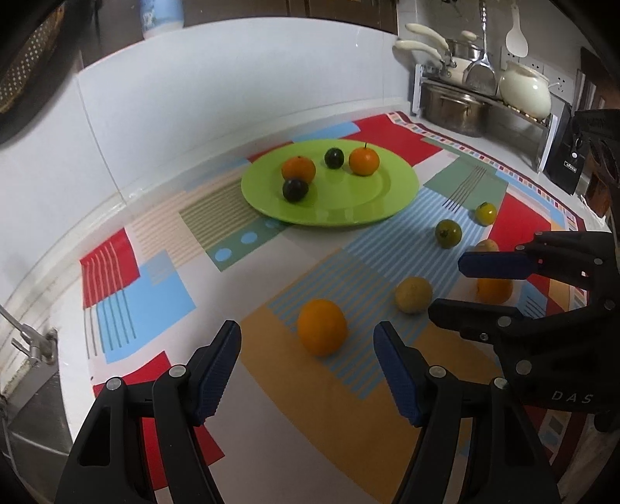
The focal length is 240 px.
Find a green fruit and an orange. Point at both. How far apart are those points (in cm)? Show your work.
Green fruit: at (448, 233), depth ~ 19.2 cm
Orange: at (321, 322), depth ~ 13.9 cm
Gap across the image ~ 13.8 cm
Depth gap = 19.2 - 13.9 = 5.3 cm
Distance = sqrt(gap across the image**2 + depth gap**2) = sqrt(13.8**2 + 5.3**2) = 14.8 cm
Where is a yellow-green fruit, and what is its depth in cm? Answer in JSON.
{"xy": [414, 293], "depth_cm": 15.4}
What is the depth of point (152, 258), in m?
0.228
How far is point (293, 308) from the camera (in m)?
0.178
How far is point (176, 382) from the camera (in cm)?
6.7
